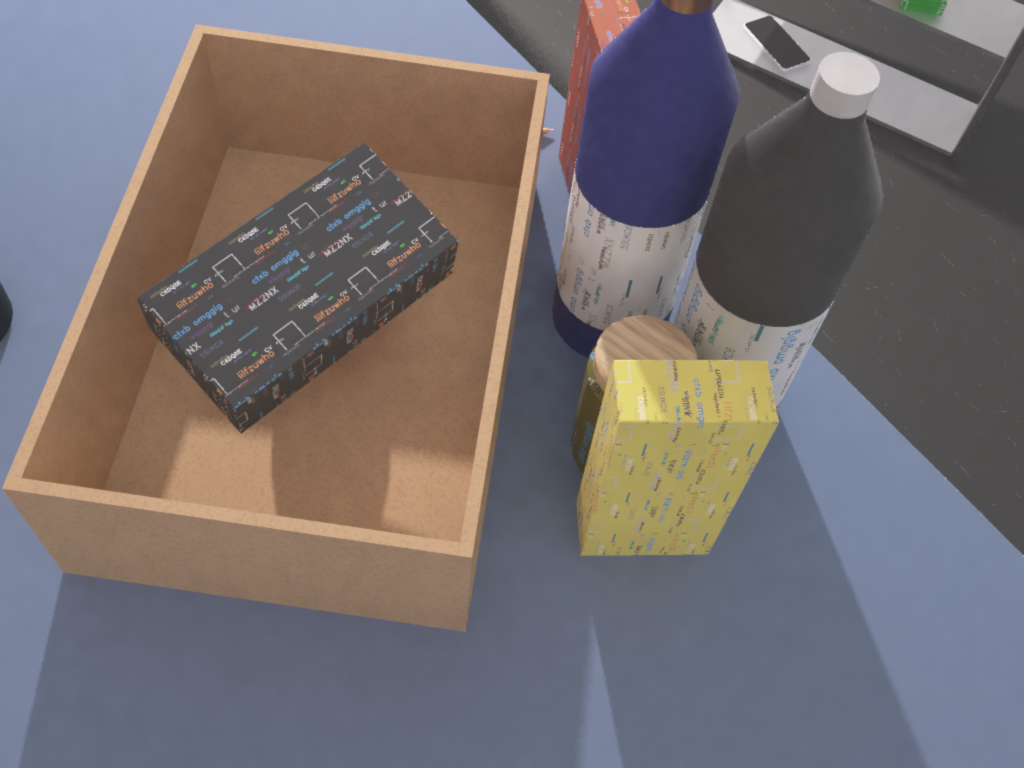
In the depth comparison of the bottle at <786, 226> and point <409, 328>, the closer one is the bottle at <786, 226>.
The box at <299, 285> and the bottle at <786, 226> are 0.29 m apart.
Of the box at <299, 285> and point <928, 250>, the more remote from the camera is point <928, 250>.
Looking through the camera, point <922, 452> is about 1.82 m away.
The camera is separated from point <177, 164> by 0.79 m.
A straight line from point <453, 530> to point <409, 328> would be 0.17 m long.
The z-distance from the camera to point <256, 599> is 0.71 m.
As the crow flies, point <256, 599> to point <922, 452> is 1.39 m.
